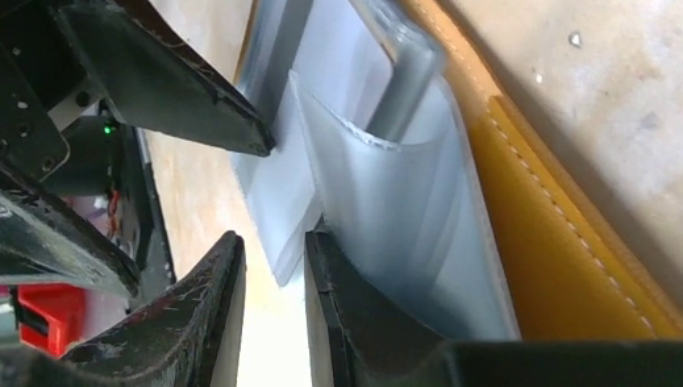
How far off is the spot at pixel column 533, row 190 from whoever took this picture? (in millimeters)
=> Looks like 91 mm.
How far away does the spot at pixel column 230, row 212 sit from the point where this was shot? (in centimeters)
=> 23.3 cm, roughly.
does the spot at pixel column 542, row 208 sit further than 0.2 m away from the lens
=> No
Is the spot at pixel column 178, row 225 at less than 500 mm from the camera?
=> Yes
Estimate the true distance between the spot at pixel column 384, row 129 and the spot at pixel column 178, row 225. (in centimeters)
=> Around 22.0 cm, point to point.
